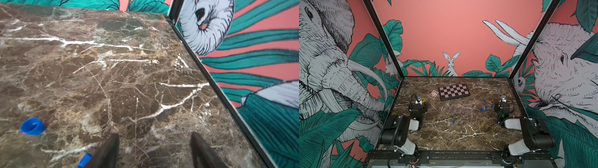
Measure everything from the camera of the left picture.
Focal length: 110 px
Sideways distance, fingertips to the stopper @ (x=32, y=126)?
14.3 cm to the left

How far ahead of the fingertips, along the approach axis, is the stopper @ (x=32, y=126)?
2.8 cm

